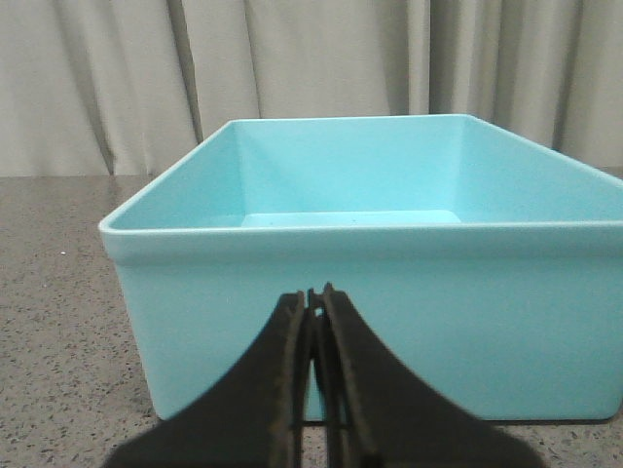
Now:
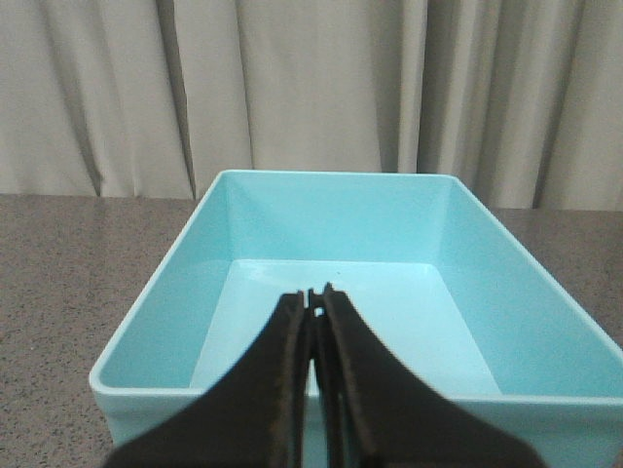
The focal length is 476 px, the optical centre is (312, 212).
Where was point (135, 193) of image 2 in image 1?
[148, 170]
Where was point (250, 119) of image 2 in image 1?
[259, 90]
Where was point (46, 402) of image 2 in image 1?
[59, 324]
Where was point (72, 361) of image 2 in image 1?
[85, 293]
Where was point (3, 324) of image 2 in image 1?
[16, 269]
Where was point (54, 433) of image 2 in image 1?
[67, 347]
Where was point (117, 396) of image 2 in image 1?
[127, 235]
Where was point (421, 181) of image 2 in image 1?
[432, 122]
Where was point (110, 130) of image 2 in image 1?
[121, 107]
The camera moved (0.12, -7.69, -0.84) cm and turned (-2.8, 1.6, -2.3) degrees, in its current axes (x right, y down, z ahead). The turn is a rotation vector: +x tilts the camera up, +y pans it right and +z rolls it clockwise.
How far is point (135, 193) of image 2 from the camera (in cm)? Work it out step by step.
In image 1: (148, 170)
Lens distortion: small
With the camera's turn undone = (148, 170) rotated by (2.8, -1.6, 2.3) degrees = (134, 139)
Disparity in y = 139 - 193 = -54 px
Pixels from centre = 139 - 212 = -73 px
Depth = (focal length · move down - pixels from centre · move ahead) / disparity = (476 · (-7.69) - (-73) · (-0.84)) / (-54) = (-3660.44 - 61.32) / (-54) = -3721.76 / (-54) = 68.9 cm
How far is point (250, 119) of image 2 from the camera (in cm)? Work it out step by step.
In image 1: (259, 90)
Lens distortion: small
With the camera's turn undone = (259, 90) rotated by (2.8, -1.6, 2.3) degrees = (250, 62)
Disparity in y = 62 - 119 = -57 px
Pixels from centre = 62 - 212 = -150 px
Depth = (focal length · move down - pixels from centre · move ahead) / disparity = (476 · (-7.69) - (-150) · (-0.84)) / (-57) = (-3660.44 - 126) / (-57) = -3786.44 / (-57) = 66.4 cm
